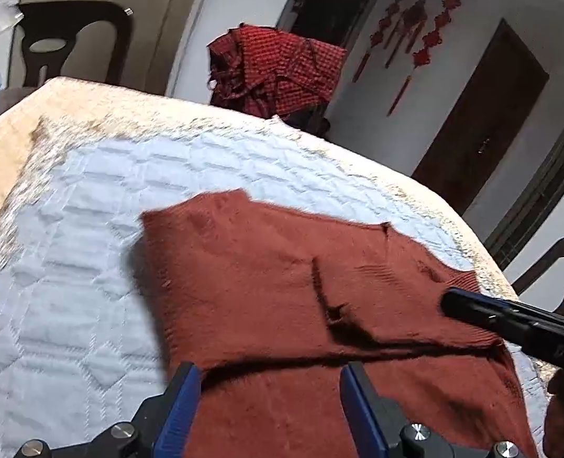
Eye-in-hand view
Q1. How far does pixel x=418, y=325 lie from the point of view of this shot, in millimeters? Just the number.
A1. 237

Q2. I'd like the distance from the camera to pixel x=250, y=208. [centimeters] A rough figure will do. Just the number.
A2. 29

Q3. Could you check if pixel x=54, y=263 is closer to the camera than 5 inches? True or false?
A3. false

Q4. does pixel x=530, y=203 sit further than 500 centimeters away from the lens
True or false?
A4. false

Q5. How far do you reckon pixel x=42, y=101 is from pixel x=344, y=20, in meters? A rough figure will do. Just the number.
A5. 3.46

